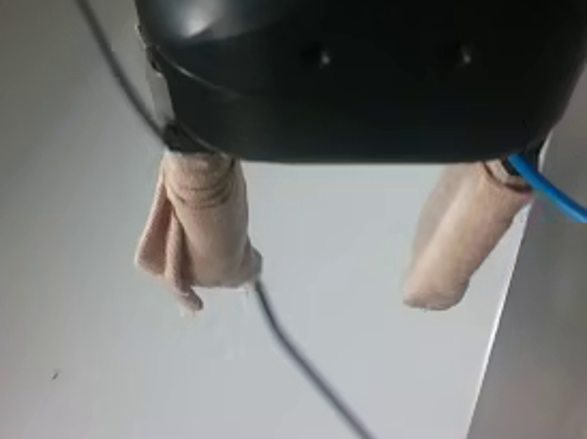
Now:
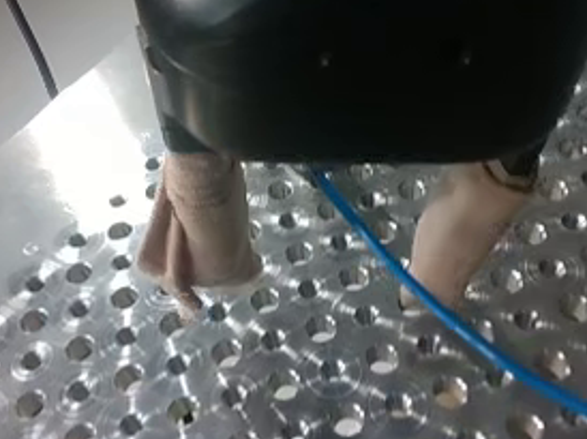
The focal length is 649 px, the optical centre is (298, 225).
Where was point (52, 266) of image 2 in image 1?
out of view
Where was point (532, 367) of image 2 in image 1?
out of view
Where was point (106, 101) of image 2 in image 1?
out of view
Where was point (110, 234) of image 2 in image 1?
out of view
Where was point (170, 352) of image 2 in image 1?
out of view
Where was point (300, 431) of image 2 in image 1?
out of view
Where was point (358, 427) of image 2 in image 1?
out of view
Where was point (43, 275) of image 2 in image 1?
out of view
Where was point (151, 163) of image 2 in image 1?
out of view
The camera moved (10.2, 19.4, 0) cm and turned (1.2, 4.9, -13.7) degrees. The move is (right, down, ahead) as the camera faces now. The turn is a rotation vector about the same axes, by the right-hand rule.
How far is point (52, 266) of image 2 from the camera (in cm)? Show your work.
Same point in image 1: out of view, so can't triangulate
Depth by eye ≈ 21.7 cm
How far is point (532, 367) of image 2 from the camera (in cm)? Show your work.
Same point in image 1: out of view, so can't triangulate
Depth by eye ≈ 17.6 cm
